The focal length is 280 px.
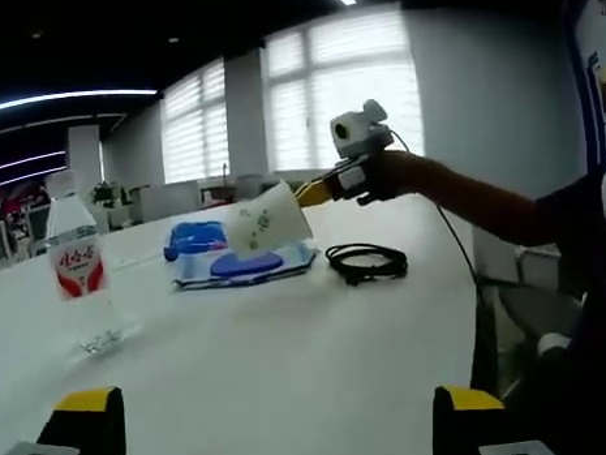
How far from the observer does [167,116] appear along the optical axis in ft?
13.33

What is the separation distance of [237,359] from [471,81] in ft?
8.17

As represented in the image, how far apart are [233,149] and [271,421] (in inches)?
136.90

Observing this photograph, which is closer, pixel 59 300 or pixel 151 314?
pixel 151 314

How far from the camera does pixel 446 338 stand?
0.22 meters

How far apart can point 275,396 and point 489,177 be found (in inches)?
91.43

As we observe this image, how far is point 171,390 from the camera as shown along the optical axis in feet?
0.53

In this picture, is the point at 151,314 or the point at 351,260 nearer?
the point at 151,314

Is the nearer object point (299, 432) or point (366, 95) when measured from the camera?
point (299, 432)

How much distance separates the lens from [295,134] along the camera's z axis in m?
2.87

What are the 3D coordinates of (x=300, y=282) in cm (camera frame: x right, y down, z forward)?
(-0.3, 7.4, 36.8)

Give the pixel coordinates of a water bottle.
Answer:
(76, 278)

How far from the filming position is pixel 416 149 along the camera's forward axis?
2.18 metres

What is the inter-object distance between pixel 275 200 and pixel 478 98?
7.578 ft

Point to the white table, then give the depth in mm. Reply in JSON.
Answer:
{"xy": [304, 363], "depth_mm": 200}

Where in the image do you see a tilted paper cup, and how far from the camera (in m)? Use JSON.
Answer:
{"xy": [263, 222], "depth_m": 0.276}

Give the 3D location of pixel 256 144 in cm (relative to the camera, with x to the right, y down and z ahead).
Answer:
(-53.5, -98.7, 310.9)

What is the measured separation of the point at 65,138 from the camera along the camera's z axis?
3893 mm

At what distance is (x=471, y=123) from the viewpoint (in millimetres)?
1824

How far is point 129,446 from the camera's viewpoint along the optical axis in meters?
0.10

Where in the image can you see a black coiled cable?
[366, 262]
